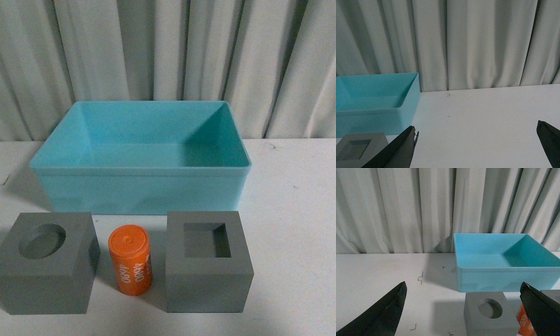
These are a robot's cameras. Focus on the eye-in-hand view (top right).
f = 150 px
### After going 7 centimeters forward, am I still short of the square-recess cube at <360, 152>?
A. No
B. Yes
B

### Relative to my gripper, is the square-recess cube at <360, 152> on the left or the right?
A. left
B. right
A

### Using the camera on my hand, how far up or down is the square-recess cube at <360, 152> from where I point?
A. up by 21 centimeters
B. down by 21 centimeters
B

